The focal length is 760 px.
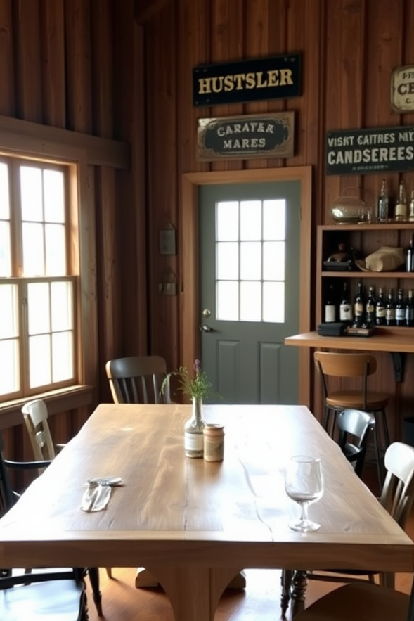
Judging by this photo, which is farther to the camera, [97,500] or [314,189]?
[314,189]

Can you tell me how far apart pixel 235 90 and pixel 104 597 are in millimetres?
3997

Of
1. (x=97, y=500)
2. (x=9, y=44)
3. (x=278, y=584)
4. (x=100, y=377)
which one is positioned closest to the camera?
(x=97, y=500)

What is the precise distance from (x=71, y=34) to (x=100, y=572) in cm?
385

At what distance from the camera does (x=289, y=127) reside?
5.80 m

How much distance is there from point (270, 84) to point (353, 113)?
69 cm

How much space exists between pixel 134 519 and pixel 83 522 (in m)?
0.15

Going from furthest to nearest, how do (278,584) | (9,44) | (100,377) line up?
(100,377)
(9,44)
(278,584)

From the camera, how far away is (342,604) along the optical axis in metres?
2.41

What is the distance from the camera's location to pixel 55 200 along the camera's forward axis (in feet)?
18.3

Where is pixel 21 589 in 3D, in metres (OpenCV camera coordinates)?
(-0.65, 0.98, 2.61)

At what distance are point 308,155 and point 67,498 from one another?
401 cm

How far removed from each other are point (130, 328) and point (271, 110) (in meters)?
2.08

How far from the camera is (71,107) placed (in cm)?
565

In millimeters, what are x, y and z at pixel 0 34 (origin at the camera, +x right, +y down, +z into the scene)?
(-1346, -1791, 4939)

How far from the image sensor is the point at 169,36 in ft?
20.3

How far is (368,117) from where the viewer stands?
18.4 ft

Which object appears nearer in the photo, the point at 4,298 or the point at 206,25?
the point at 4,298

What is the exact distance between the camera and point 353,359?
4.95 meters

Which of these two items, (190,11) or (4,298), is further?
(190,11)

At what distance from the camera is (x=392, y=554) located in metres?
2.06

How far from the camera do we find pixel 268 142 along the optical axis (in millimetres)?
5877

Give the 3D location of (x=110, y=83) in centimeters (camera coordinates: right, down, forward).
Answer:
(-78, -183, 613)
